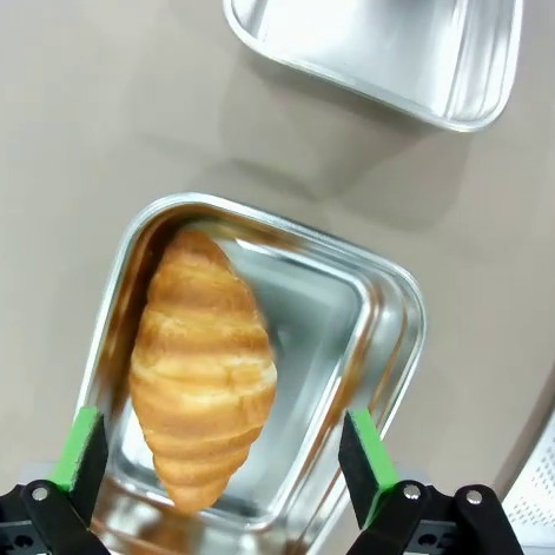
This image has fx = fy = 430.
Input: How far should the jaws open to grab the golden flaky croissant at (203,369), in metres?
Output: My estimate is 0.068 m.
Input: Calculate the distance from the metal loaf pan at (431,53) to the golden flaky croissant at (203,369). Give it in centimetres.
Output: Around 19.7 cm.
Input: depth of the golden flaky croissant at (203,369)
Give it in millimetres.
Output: It's about 181 mm away.
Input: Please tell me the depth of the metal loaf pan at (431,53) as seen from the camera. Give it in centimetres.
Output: Roughly 18.6 cm.
